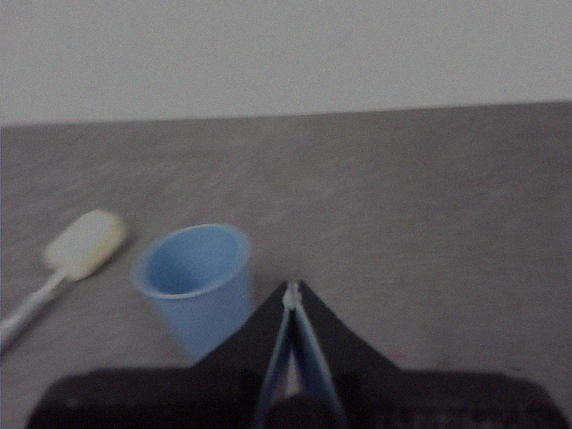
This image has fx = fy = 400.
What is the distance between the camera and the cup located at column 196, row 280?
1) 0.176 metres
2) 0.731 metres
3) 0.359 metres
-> 3
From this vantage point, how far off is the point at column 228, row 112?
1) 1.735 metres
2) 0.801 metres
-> 2
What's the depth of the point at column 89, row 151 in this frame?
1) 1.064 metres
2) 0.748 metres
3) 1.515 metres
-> 2
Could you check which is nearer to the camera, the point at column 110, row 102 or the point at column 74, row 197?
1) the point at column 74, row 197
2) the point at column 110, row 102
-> 1
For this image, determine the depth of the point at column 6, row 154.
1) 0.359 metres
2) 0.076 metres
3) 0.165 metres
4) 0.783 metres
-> 4
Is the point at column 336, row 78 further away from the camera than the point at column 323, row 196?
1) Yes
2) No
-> 1
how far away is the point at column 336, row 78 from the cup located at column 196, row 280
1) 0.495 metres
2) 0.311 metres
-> 1
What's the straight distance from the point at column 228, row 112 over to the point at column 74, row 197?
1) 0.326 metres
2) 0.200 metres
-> 1
